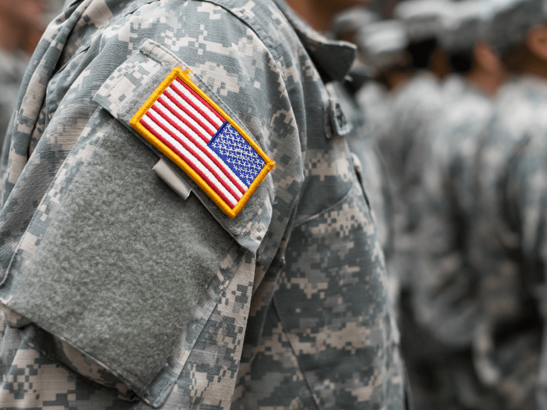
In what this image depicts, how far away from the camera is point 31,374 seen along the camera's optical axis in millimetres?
717

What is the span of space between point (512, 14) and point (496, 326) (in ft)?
4.70

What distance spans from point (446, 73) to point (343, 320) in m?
4.20

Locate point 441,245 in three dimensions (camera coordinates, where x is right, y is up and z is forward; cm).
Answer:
(92, -22, 335)

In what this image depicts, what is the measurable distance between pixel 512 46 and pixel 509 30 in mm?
75

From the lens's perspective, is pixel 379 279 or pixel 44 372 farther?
pixel 379 279

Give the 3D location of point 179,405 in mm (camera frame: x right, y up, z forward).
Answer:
(-114, -244, 746)

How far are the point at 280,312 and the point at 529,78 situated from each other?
2.25m

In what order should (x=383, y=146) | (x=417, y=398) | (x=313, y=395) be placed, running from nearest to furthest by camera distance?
(x=313, y=395)
(x=417, y=398)
(x=383, y=146)

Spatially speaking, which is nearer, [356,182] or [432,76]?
[356,182]

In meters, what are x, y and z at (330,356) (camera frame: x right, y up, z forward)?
(0.09, -0.25, 1.00)

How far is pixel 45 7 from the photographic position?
3955 mm

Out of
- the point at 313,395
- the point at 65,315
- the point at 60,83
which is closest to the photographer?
the point at 65,315

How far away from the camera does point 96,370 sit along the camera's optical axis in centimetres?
71

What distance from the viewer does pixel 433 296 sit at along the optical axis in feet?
11.0

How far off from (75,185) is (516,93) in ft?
8.09

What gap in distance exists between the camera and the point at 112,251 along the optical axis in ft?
2.29

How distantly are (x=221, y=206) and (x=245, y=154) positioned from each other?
0.08 metres

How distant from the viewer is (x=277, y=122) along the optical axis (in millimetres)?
876

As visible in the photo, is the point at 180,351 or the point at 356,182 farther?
the point at 356,182

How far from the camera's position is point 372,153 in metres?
1.99

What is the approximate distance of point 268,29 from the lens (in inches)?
35.0

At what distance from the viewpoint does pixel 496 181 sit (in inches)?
106
